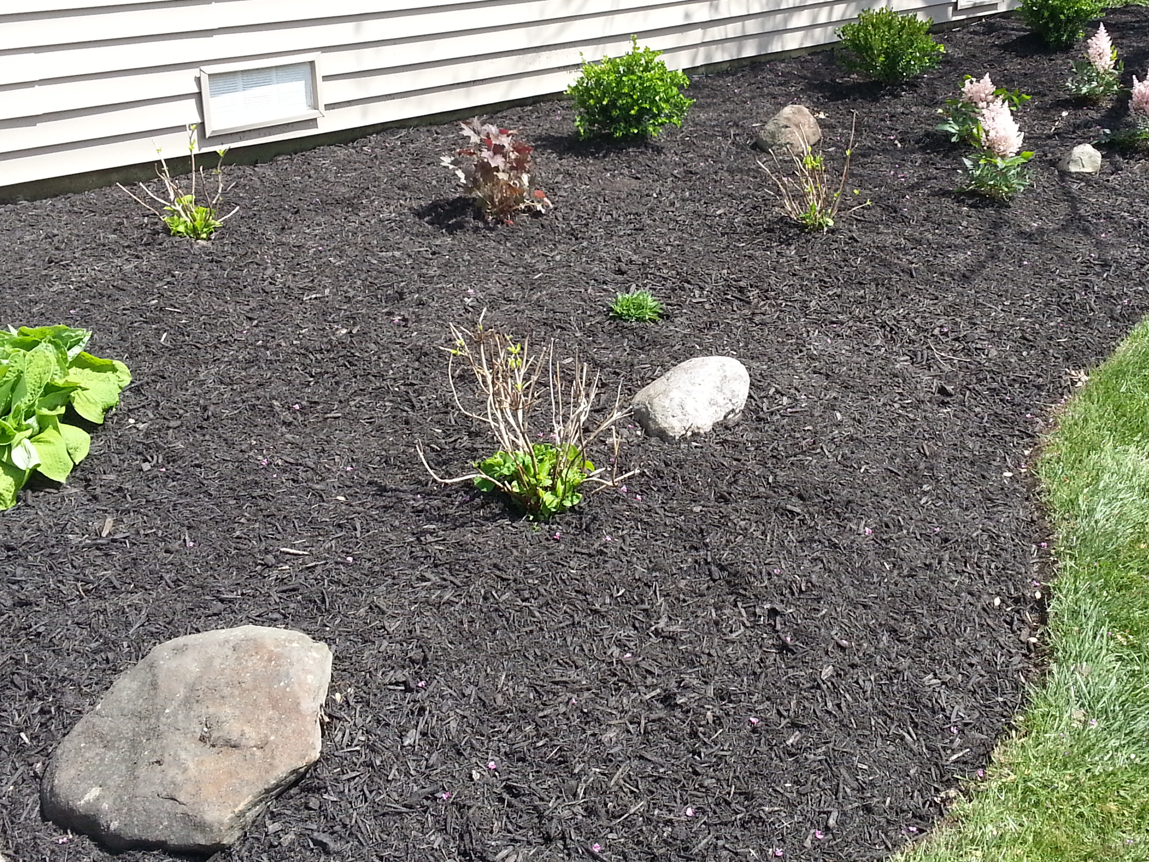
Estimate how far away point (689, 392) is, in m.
3.633
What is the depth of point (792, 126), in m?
5.977
